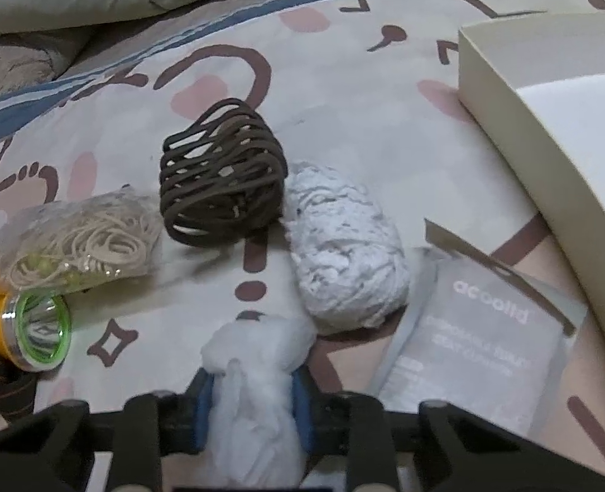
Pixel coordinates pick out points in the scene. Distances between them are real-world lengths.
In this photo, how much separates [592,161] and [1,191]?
43.7 centimetres

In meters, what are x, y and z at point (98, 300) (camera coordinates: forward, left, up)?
(0.212, 0.114, -0.030)

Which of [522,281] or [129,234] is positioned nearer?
[522,281]

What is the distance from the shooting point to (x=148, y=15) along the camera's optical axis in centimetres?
43.6

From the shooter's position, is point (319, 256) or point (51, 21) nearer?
point (319, 256)

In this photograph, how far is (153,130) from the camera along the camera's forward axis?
0.895 feet

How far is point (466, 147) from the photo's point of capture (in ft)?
0.692

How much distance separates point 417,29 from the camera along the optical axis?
268 mm

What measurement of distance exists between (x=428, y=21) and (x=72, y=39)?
1.450 feet

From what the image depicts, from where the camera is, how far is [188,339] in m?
0.184

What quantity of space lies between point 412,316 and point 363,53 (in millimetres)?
192

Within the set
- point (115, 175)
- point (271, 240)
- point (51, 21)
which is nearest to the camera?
point (271, 240)

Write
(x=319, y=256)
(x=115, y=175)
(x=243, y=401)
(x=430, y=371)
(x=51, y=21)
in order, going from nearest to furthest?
(x=243, y=401), (x=430, y=371), (x=319, y=256), (x=115, y=175), (x=51, y=21)

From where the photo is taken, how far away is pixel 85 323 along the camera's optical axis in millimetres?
207

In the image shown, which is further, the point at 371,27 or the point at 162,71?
the point at 162,71

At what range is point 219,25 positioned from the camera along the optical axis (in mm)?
345

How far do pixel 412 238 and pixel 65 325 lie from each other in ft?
0.630

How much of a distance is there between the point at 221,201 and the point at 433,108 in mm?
140

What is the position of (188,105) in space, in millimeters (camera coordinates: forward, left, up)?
(276, 78, 101)

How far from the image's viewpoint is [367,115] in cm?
23.5

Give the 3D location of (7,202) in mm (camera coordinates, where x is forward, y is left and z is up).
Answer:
(284, 245, 41)

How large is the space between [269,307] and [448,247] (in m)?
0.083

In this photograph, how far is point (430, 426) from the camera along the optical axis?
8.0cm
